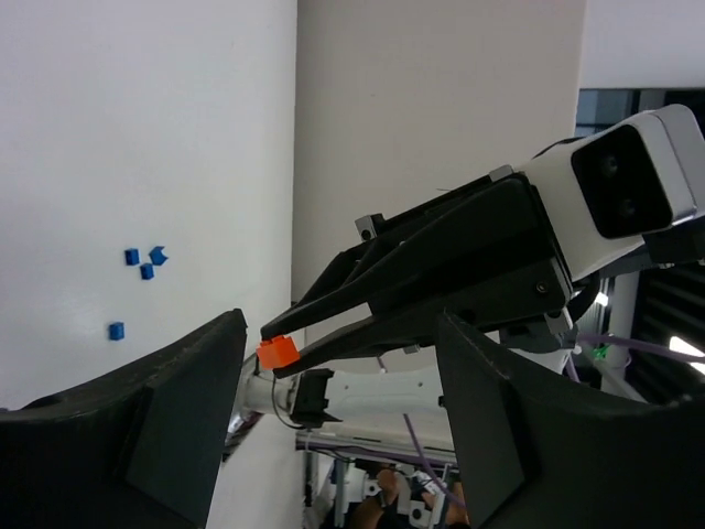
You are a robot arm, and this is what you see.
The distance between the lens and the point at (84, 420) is 6.3 centimetres.
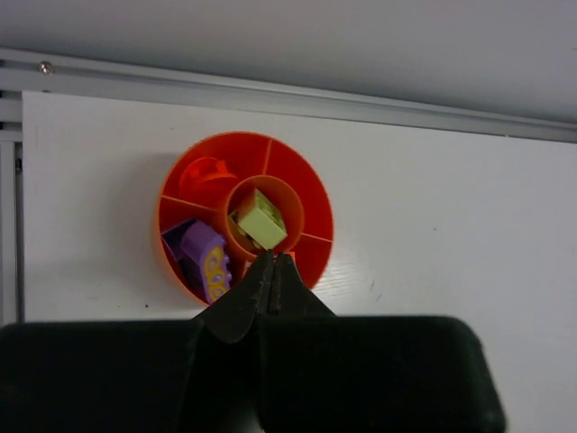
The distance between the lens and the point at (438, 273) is 49.0 centimetres.
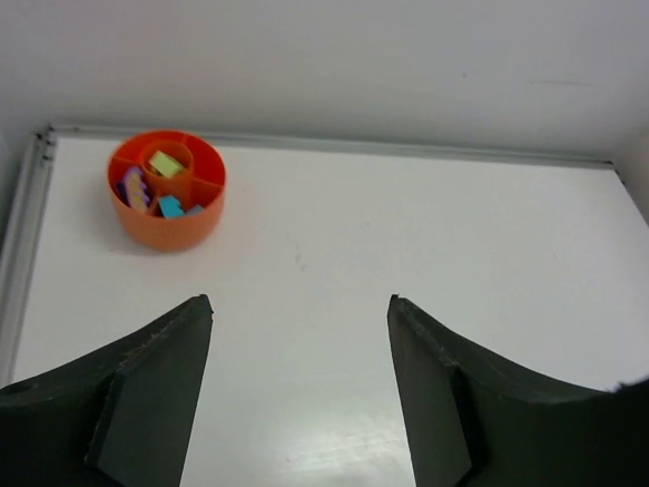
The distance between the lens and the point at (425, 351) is 9.7 centimetres.
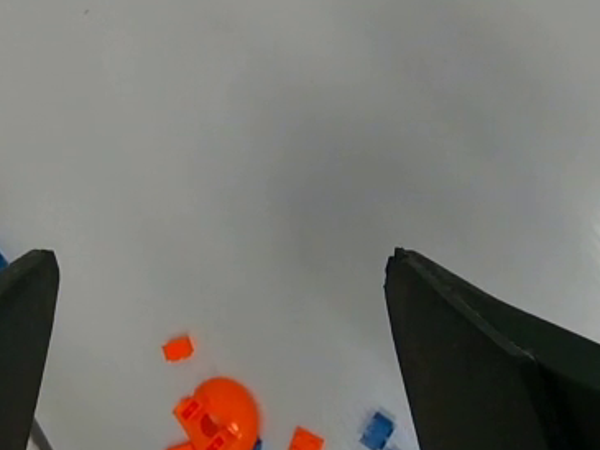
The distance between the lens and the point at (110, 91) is 39.1 centimetres.
